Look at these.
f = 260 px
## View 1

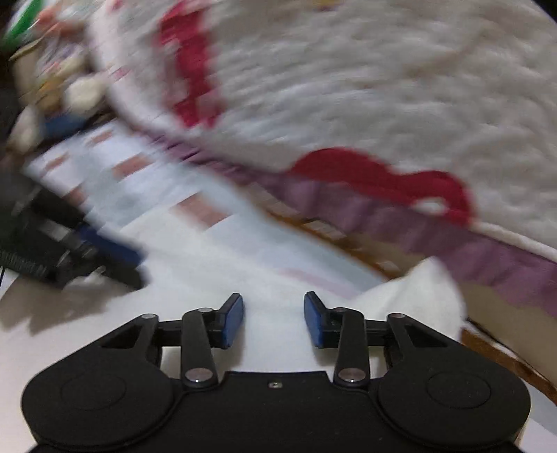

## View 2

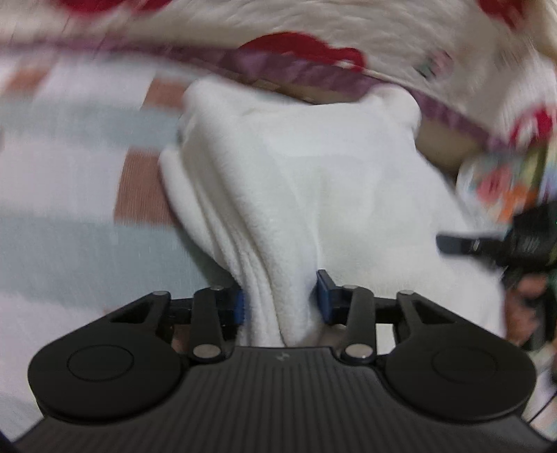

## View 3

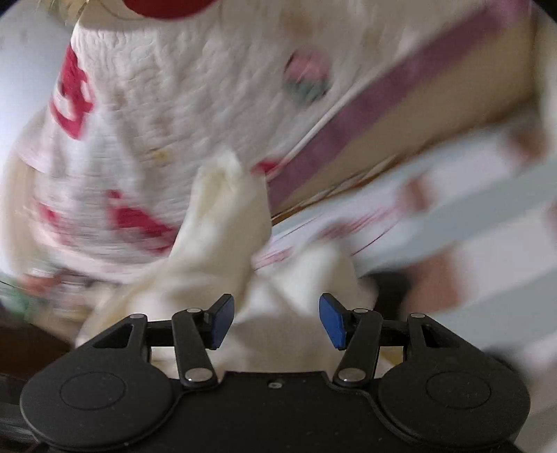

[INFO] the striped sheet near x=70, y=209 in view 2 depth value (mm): 149
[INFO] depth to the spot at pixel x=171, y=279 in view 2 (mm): 169
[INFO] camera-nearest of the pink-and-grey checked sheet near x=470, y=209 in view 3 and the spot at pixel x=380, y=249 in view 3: pink-and-grey checked sheet near x=470, y=209 in view 3
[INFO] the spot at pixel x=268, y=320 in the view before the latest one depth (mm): 123
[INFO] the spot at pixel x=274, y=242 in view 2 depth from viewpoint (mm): 126
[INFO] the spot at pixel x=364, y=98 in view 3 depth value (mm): 296
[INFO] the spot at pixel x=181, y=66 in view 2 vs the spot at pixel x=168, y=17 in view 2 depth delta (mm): 66
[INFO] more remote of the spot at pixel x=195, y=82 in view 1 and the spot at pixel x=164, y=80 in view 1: spot at pixel x=164, y=80 in view 1
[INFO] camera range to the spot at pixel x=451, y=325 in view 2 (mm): 62
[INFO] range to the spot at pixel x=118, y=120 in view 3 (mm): 378
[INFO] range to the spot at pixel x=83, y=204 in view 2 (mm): 157
